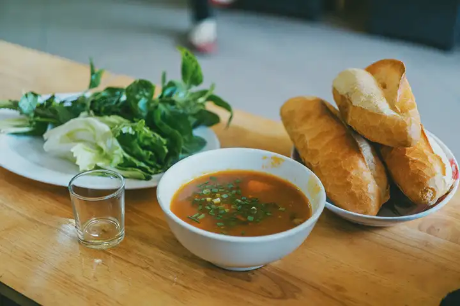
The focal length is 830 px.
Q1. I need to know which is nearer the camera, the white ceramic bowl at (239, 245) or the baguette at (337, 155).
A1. The white ceramic bowl

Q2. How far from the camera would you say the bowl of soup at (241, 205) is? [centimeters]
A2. 83.8 centimeters

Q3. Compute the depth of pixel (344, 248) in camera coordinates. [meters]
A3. 0.849 meters

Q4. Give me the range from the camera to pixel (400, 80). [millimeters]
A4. 887 millimeters

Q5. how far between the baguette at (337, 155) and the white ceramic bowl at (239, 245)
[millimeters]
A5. 183 millimeters

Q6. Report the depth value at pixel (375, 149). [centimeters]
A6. 90.4 centimeters

